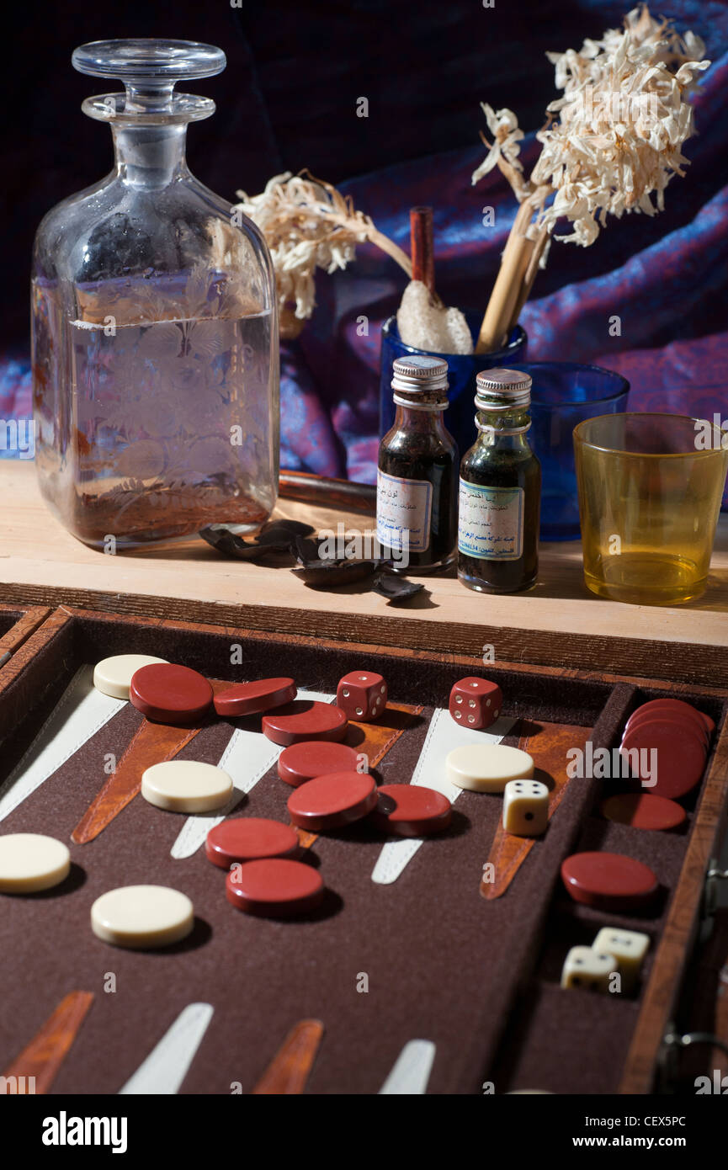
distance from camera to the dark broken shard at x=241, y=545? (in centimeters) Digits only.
79.8
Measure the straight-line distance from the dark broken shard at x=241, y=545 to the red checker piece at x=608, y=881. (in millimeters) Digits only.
267
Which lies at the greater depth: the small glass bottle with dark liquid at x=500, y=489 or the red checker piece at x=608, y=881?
small glass bottle with dark liquid
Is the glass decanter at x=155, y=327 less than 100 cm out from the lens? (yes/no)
yes
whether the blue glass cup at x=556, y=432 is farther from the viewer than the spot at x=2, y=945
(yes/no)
yes
